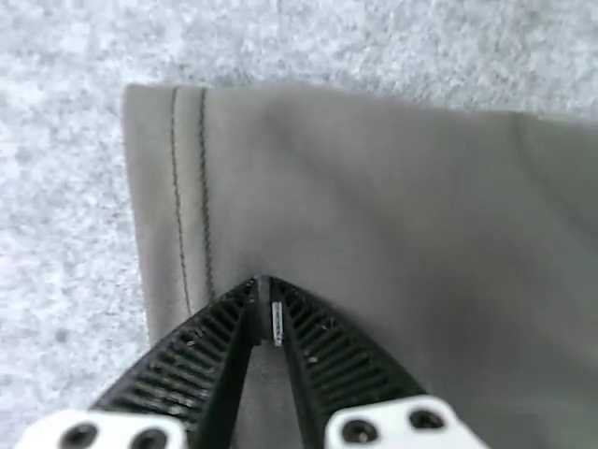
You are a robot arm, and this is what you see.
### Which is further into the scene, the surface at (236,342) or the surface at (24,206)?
I'd go with the surface at (24,206).

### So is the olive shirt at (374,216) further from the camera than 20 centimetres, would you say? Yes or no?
no

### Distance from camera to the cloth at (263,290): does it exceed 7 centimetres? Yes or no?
yes

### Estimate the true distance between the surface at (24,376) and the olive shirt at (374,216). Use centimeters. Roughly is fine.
Estimated: 12 centimetres.

